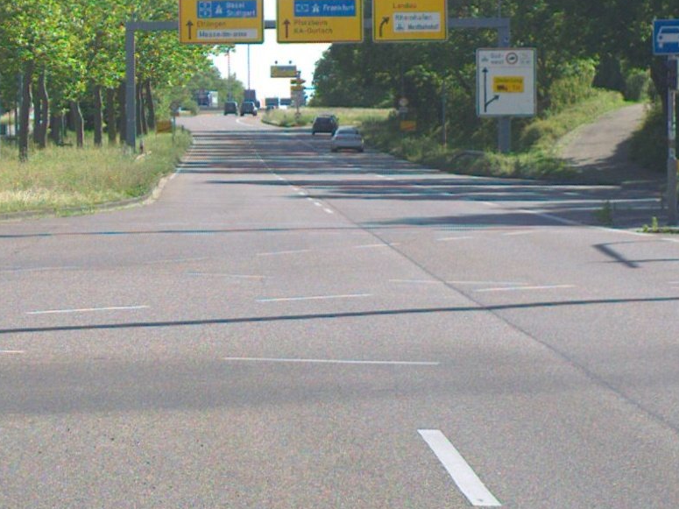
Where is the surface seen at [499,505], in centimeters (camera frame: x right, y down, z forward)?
(67, 105, 1269)

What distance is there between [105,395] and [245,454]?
10.3ft

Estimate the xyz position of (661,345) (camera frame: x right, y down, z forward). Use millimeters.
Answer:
(2303, 644, 21641)

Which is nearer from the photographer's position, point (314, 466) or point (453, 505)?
point (453, 505)

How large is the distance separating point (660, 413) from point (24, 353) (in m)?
5.37

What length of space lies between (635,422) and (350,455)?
7.77 feet

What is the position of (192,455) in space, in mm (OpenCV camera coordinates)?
(-704, 961, 14423)

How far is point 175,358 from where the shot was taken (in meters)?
20.3

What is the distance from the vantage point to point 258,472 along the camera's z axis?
1385 cm

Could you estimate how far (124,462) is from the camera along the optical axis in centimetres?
1409

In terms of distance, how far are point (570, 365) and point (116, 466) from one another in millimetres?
6639

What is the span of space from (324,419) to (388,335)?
6364mm

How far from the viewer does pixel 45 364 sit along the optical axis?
19.7 metres

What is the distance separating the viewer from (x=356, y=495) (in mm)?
13123

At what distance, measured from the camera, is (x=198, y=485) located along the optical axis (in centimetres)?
1330

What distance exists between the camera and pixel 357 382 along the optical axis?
60.9 ft

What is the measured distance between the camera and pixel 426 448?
592 inches

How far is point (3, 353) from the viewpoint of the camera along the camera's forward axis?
2049 cm

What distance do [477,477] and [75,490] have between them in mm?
1893
